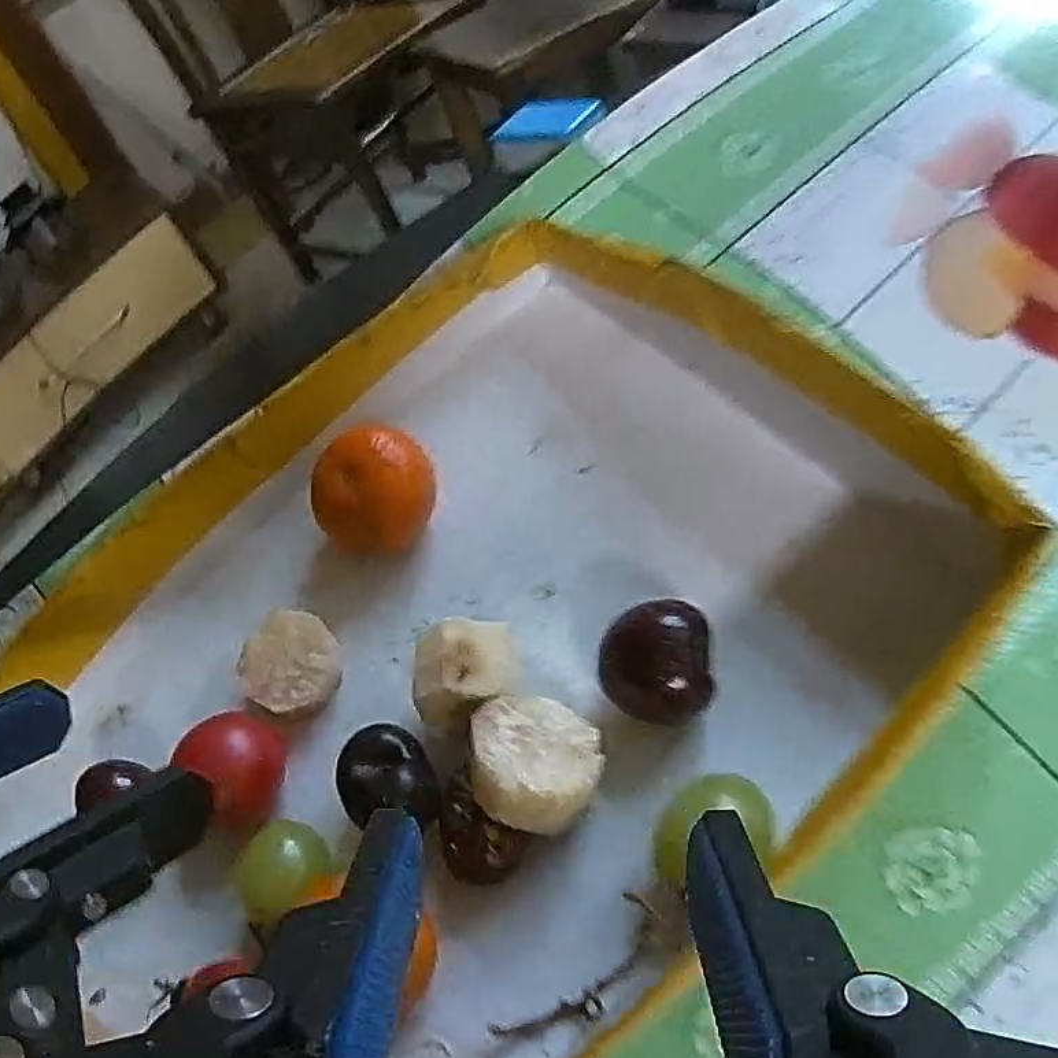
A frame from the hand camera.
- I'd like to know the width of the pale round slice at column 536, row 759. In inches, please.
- About 1.1 inches across.
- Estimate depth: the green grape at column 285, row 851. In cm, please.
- Somewhere near 19.7 centimeters.
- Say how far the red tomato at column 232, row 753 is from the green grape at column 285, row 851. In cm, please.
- Looks like 3.1 centimeters.
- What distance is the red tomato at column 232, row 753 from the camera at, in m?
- 0.209 meters from the camera.
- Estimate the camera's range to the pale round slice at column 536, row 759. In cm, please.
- Somewhere near 18.4 centimeters.
